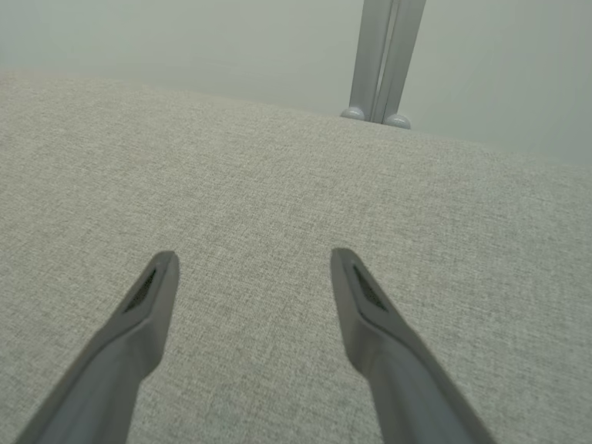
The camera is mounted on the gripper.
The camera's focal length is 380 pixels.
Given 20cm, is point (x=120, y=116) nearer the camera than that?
No.
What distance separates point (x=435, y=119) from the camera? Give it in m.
0.594
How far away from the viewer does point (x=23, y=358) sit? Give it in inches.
5.6
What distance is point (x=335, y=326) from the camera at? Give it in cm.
16.4
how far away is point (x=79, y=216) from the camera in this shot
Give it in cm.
20.4
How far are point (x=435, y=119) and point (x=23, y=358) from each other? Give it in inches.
23.1
